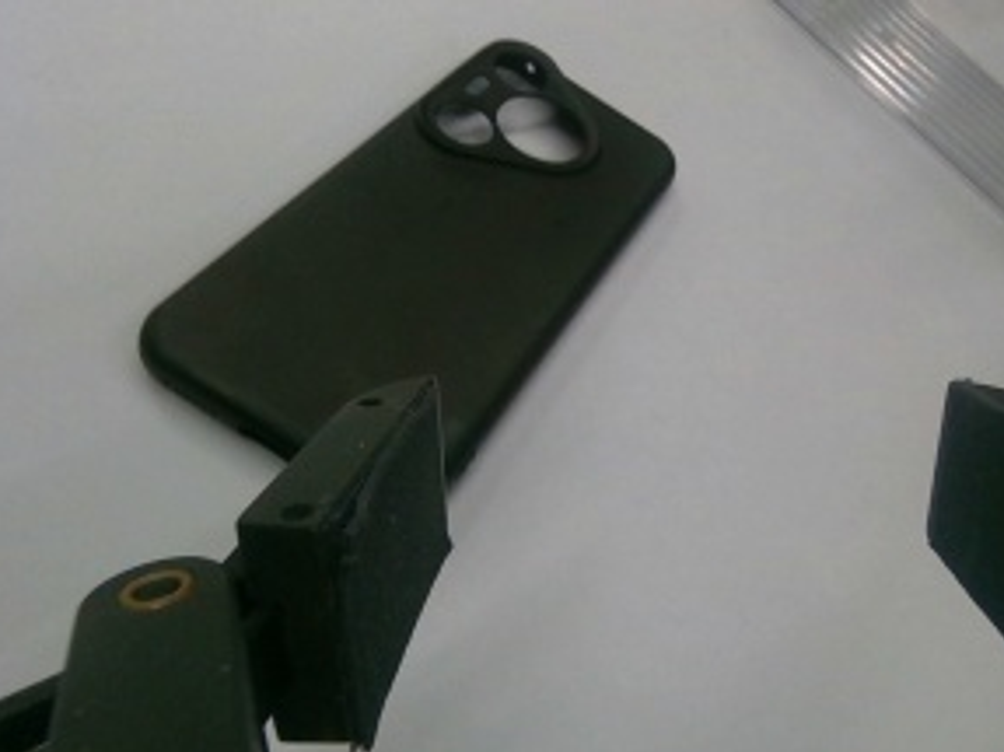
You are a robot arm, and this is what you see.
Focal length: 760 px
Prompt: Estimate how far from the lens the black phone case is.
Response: 20.0 cm

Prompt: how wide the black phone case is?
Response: 7.6 cm

